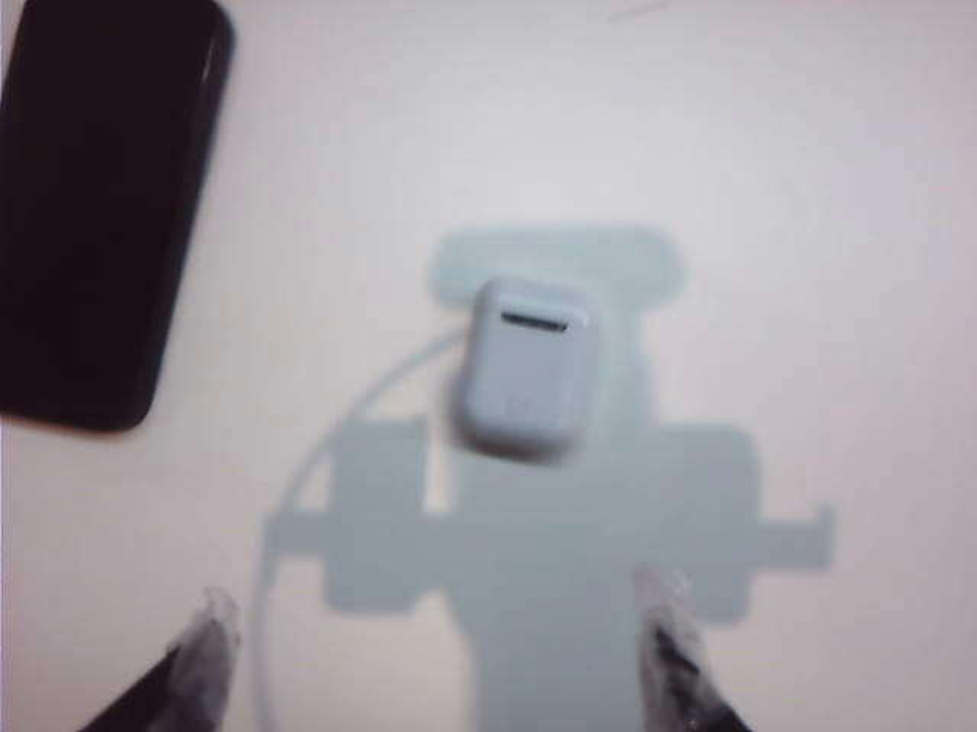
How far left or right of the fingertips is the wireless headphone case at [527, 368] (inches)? 0.6 inches to the right.
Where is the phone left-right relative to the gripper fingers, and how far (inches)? 5.4 inches to the left.
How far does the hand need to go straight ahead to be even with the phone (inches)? Around 7.2 inches.
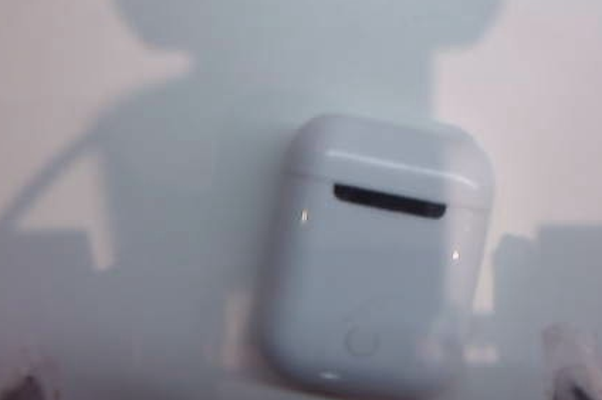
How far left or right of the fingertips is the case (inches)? 0.5 inches to the right.
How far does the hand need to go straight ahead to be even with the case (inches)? Around 1.2 inches.
